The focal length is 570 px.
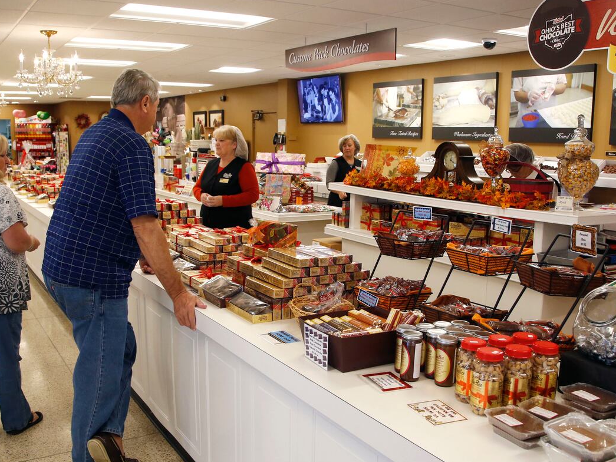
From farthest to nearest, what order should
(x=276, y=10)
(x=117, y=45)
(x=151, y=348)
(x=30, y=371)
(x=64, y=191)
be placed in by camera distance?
(x=117, y=45) > (x=276, y=10) > (x=30, y=371) > (x=151, y=348) > (x=64, y=191)

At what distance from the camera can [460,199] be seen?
3.95 meters

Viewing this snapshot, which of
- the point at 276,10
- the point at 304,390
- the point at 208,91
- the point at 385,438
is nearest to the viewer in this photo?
the point at 385,438

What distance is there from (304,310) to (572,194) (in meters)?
1.96

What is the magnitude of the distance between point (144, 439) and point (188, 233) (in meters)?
1.30

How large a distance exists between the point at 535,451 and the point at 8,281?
276 centimetres

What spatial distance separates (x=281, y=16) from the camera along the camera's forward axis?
21.3 ft

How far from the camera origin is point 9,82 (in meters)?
14.3

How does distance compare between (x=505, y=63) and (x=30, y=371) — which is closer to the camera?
(x=30, y=371)

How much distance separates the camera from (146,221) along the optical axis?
2461mm

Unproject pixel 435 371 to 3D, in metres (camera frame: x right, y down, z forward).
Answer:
(0.44, 0.48, 1.97)

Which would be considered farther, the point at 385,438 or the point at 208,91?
the point at 208,91

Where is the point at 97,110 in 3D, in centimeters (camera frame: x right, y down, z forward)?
(-851, -487, 2274)

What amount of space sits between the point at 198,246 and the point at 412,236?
125 centimetres

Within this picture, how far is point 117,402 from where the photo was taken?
2849mm

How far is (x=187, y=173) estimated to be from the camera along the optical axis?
10455mm

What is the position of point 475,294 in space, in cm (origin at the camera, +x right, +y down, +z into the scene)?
(119, 46, 409)

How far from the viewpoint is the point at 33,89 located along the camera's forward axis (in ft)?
54.8

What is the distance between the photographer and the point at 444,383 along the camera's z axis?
6.39 ft

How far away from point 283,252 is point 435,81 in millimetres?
7814

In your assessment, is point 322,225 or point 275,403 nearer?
point 275,403

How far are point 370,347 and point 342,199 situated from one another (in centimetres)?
348

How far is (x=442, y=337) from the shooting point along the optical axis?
1950 millimetres
